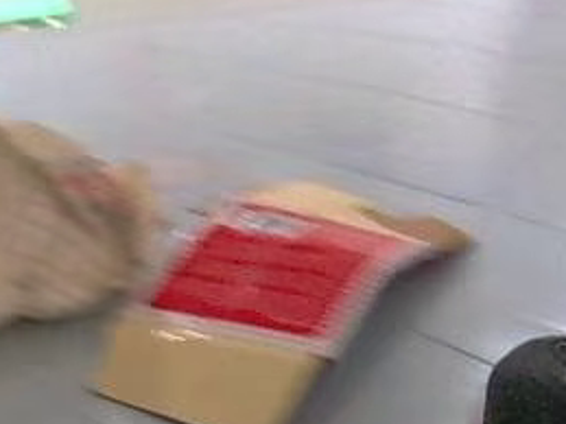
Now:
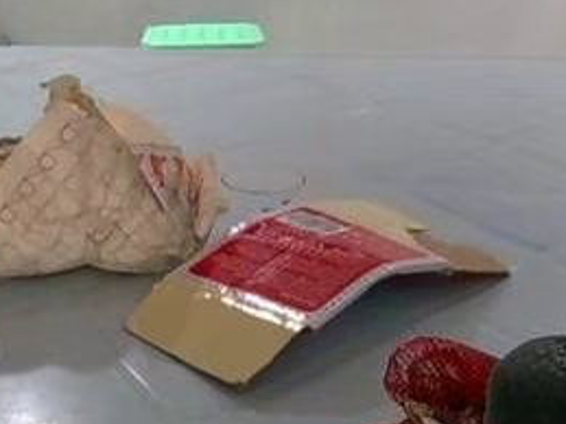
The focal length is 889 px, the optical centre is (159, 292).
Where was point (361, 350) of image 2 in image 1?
[369, 366]
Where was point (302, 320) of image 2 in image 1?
[314, 349]
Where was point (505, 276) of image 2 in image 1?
[475, 246]
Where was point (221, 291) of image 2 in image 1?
[201, 326]
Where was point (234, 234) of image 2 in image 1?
[186, 251]
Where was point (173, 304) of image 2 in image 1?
[146, 352]
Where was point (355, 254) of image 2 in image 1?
[334, 255]
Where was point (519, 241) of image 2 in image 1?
[460, 201]
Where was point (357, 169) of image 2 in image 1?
[258, 144]
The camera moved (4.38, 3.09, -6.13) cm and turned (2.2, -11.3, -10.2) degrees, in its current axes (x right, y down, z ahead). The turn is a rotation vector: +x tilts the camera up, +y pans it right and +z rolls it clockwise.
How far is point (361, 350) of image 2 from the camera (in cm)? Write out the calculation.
In image 1: (369, 366)
Lens distortion: small
Corrected for the turn = (369, 366) rotated by (-2.2, 11.3, 10.2) degrees = (545, 462)
Shift in x = 545 - 361 = 184 px
Pixels from centre = 545 - 159 = 386 px
Depth = (focal length * move right - pixels from centre * move ahead) / shift = (889 * 4.38 - 386 * (-6.13)) / 184 = (3893.82 - (-2366.18)) / 184 = 6260 / 184 = 34.0 cm
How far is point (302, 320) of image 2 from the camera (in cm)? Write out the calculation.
In image 1: (314, 349)
Lens distortion: small
Corrected for the turn = (314, 349) rotated by (-2.2, 11.3, 10.2) degrees = (487, 432)
Shift in x = 487 - 302 = 185 px
Pixels from centre = 487 - 159 = 328 px
Depth = (focal length * move right - pixels from centre * move ahead) / shift = (889 * 4.38 - 328 * (-6.13)) / 185 = (3893.82 - (-2010.64)) / 185 = 5904.46 / 185 = 31.9 cm
